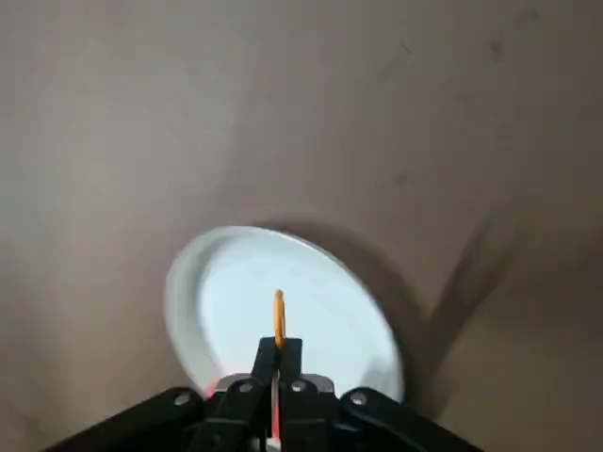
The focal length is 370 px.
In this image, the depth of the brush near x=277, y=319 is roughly 155 mm.
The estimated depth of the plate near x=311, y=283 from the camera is 230 mm.
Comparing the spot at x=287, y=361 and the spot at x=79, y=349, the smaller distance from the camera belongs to the spot at x=287, y=361.
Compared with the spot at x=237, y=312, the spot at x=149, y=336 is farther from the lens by 61 mm.
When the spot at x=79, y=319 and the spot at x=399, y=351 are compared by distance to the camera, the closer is the spot at x=399, y=351.
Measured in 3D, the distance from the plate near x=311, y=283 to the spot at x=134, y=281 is 174 mm.
